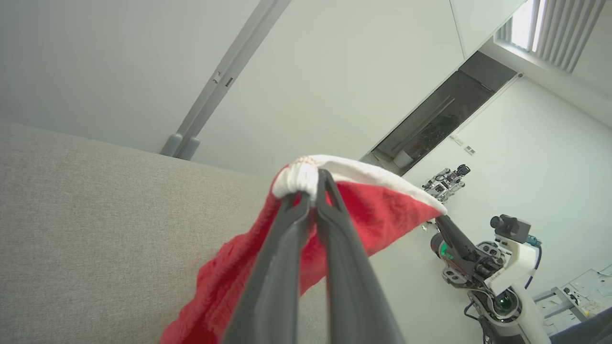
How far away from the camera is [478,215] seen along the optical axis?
3.36 m

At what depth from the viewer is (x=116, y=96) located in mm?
620

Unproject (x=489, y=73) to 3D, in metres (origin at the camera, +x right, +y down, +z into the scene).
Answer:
(3.089, -1.522, 3.817)

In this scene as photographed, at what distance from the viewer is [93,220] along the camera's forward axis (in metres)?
0.31

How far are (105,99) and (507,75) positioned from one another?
5037mm

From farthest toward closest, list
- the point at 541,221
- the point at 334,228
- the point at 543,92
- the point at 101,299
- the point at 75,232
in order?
the point at 543,92 > the point at 541,221 > the point at 75,232 > the point at 101,299 > the point at 334,228

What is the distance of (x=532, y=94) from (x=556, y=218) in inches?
70.90

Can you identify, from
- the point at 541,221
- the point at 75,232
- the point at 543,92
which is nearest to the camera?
the point at 75,232

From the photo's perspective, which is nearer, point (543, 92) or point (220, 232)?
point (220, 232)

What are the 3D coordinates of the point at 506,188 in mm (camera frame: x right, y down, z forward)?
(2864, 358, 3244)

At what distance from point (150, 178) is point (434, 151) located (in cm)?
437.9

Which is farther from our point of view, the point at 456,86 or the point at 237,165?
the point at 456,86

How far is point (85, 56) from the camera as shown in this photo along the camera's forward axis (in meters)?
0.53

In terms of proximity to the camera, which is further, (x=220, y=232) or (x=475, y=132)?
(x=475, y=132)

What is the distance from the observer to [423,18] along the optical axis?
0.92 m

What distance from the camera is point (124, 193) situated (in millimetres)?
369

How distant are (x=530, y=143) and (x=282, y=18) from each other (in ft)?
13.52

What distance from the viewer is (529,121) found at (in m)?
3.27

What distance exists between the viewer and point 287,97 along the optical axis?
895mm

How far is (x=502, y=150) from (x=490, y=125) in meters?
0.44

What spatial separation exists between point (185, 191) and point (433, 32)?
3.780 ft

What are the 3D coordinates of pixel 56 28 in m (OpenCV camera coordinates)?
(-0.542, -0.295, 0.466)

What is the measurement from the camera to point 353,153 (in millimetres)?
1388
